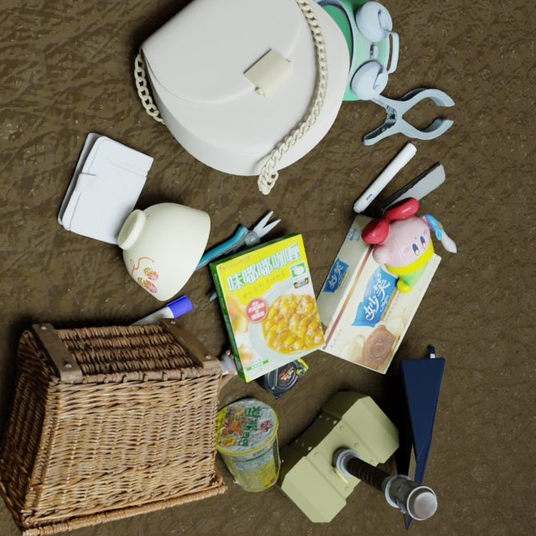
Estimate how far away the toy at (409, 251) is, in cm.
103.4
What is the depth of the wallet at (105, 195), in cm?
83.8
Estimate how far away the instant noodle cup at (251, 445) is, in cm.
104.2
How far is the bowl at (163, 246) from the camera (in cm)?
85.0
